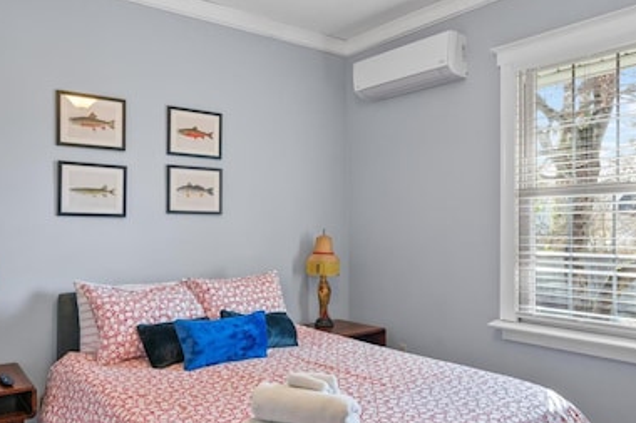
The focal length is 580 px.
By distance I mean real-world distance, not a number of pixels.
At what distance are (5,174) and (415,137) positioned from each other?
253cm

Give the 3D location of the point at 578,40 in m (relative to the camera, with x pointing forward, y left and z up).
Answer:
(3.09, -1.36, 0.89)

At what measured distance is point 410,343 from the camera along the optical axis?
3979mm

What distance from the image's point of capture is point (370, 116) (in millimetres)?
4323

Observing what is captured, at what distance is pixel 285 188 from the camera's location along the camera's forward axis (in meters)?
4.16

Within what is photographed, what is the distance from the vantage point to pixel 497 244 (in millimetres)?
3475

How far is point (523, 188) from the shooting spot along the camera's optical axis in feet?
11.0

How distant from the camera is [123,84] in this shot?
3.41 m

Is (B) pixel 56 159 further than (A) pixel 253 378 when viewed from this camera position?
Yes

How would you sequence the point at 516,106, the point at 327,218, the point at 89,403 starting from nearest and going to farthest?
the point at 89,403 → the point at 516,106 → the point at 327,218

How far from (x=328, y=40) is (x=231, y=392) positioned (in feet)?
9.58

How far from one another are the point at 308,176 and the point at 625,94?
2121 mm

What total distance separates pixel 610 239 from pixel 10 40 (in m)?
3.29

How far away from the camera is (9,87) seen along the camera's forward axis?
3.02m

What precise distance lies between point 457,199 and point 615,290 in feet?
3.56

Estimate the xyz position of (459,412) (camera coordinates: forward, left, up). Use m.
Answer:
(2.06, -0.51, -0.72)

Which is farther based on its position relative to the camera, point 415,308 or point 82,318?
point 415,308

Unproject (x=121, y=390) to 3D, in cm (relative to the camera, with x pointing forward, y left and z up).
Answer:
(238, 83, -76)

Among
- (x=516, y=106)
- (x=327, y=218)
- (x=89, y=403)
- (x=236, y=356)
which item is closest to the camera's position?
(x=89, y=403)

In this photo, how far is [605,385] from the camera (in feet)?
9.80

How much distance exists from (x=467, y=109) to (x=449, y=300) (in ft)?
4.01

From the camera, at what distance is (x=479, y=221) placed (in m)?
3.59

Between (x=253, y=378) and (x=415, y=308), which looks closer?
(x=253, y=378)
